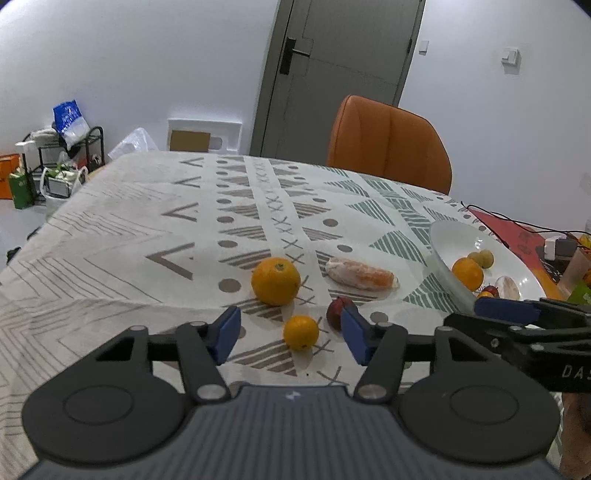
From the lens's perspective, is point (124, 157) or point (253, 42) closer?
point (124, 157)

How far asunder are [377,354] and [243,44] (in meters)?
1.70

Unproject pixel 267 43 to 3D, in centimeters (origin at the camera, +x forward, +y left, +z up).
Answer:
(126.5, 14.8, 117.0)

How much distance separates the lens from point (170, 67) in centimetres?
124.4

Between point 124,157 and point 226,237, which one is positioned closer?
point 226,237

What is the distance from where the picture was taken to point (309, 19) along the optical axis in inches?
47.09

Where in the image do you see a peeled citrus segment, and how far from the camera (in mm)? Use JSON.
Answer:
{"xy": [360, 274], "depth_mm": 246}

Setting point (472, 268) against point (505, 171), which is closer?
point (472, 268)

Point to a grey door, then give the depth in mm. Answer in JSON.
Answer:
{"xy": [332, 74], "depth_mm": 1427}

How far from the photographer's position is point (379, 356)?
0.08 m

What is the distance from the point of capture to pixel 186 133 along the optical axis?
4.799 feet

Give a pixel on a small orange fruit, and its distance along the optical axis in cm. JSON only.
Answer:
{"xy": [300, 331], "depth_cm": 18.1}

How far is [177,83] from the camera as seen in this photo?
1.31 meters

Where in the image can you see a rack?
(40, 156)

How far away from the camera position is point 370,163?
30.52 inches

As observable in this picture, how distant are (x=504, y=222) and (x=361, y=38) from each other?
140.8 centimetres

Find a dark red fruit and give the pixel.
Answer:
[338, 312]

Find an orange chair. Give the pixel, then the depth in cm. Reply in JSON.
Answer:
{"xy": [388, 142], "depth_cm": 78.9}

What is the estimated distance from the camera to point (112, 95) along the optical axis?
4.067ft

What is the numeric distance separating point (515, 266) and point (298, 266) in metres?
0.34

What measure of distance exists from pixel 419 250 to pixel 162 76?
166.3 centimetres

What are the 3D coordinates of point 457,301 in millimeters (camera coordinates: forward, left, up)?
(259, -181, -61)

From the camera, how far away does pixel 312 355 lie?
187 millimetres
